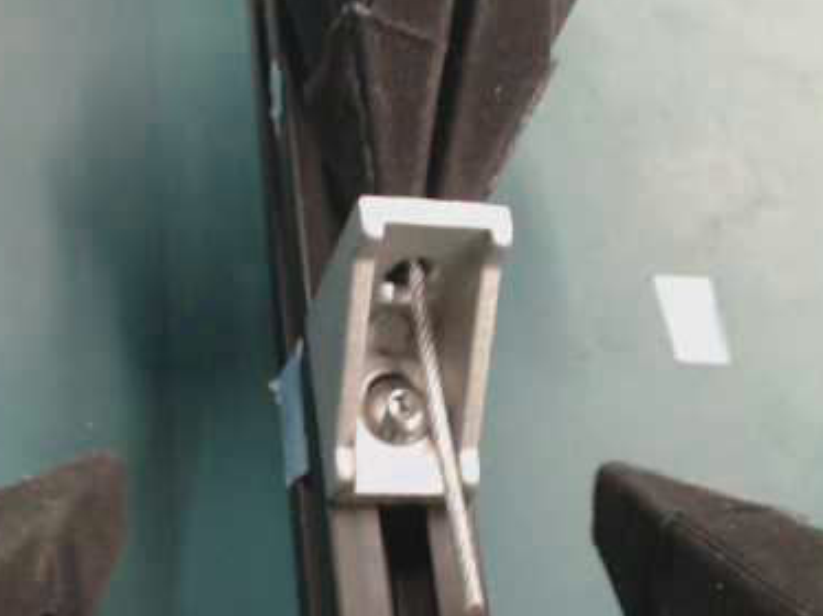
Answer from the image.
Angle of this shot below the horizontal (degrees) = 54
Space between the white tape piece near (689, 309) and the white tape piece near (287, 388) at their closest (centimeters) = 7.8
